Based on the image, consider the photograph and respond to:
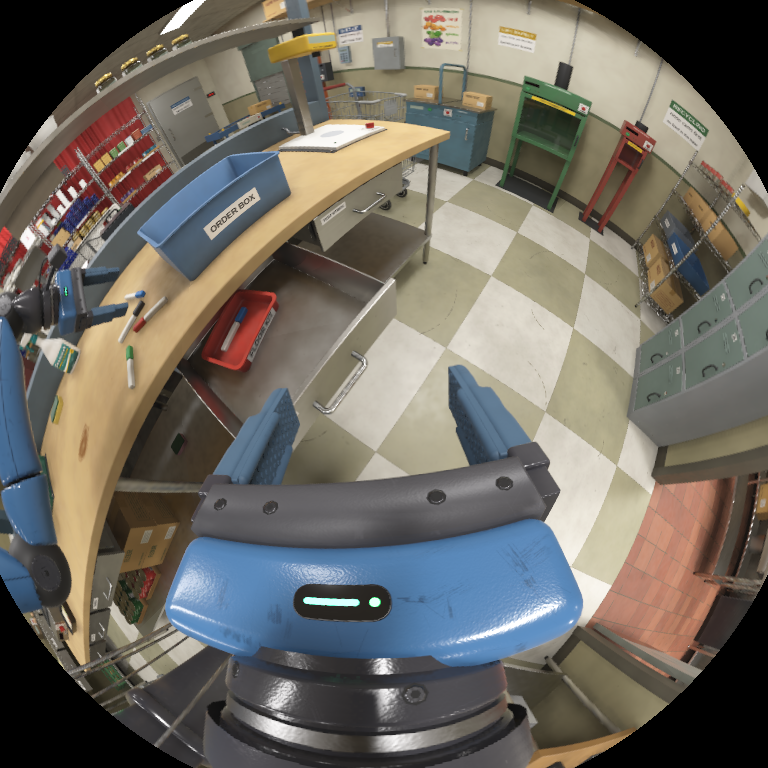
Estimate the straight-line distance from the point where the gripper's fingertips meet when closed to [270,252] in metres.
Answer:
0.533

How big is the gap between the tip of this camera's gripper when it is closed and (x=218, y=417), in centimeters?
39.9

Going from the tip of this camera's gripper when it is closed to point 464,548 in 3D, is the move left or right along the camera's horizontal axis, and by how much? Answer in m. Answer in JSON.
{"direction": "right", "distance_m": 0.025}

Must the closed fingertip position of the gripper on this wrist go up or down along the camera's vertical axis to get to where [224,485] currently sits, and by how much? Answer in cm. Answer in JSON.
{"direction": "down", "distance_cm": 2.4}

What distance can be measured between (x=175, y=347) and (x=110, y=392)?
0.914ft

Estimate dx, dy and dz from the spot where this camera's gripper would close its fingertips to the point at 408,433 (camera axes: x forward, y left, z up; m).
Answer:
(1.046, -0.124, -0.225)

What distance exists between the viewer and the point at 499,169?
2020 millimetres

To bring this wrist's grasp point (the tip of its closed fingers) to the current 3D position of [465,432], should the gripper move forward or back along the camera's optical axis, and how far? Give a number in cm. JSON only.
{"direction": "back", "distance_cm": 3.0}

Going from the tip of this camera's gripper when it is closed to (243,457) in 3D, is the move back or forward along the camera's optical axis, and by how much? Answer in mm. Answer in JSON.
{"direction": "back", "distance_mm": 60}

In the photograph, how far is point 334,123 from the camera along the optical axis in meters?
0.807

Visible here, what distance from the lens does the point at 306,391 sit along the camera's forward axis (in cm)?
41.2

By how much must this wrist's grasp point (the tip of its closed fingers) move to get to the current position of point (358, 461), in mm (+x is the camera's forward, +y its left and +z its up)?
(1017, 111, -355)

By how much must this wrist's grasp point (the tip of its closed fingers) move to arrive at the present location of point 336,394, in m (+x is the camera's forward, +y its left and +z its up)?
(1.127, 0.229, -0.045)

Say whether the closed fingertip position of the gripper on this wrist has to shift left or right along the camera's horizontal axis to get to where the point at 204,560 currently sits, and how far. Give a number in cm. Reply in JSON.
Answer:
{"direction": "left", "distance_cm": 3.5}

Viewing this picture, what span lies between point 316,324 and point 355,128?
93.6cm

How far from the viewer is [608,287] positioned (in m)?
1.433

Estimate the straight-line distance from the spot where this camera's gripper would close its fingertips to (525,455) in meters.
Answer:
0.098

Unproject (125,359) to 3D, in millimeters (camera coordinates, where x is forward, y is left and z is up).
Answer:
(415, 650, 62)

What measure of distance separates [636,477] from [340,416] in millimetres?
1867

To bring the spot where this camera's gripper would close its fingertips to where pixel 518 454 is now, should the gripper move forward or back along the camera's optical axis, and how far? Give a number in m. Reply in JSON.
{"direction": "back", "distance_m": 0.078}
